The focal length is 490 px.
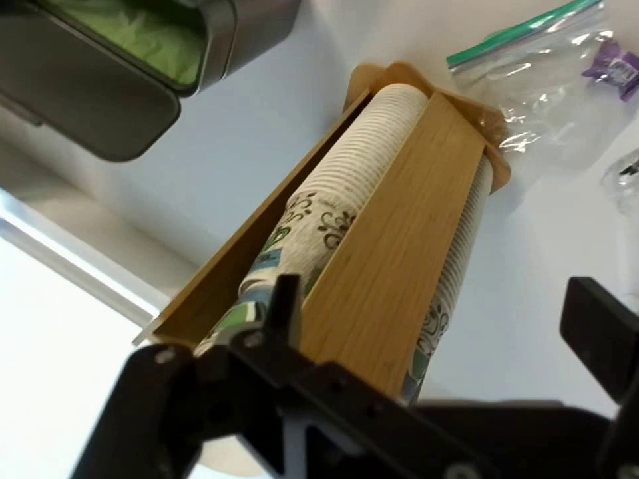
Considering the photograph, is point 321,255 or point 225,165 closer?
point 321,255

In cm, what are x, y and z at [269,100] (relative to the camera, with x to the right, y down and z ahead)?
(-7.7, -21.8, 76.6)

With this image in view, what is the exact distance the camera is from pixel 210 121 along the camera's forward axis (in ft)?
2.76

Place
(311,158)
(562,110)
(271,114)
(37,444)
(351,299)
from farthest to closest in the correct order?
1. (37,444)
2. (271,114)
3. (562,110)
4. (311,158)
5. (351,299)

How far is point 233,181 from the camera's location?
0.90m

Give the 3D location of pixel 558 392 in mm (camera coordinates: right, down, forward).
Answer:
(438, 280, 877)

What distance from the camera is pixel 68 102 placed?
504mm

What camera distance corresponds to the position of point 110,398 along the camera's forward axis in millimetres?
96

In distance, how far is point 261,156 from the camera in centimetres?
84.1

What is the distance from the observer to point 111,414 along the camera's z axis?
0.09 meters

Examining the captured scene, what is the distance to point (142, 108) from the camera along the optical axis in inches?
20.68

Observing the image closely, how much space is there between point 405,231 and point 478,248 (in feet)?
1.22

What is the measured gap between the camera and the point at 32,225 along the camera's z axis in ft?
3.52

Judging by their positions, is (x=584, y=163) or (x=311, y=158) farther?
(x=584, y=163)

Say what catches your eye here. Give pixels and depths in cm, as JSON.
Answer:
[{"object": "paper cup", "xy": [245, 308], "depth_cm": 34.0}]

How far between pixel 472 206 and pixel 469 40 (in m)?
0.21

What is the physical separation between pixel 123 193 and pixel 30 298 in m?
0.28

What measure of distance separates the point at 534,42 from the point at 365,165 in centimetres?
26.3
